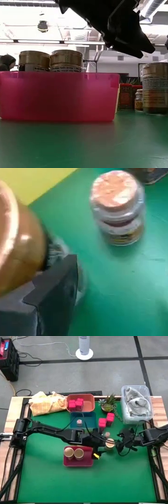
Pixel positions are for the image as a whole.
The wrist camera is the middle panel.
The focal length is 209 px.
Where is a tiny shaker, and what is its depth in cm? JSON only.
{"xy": [117, 207], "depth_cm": 13.1}
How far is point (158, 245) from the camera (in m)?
0.177
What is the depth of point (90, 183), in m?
0.213
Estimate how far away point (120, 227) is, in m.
0.148
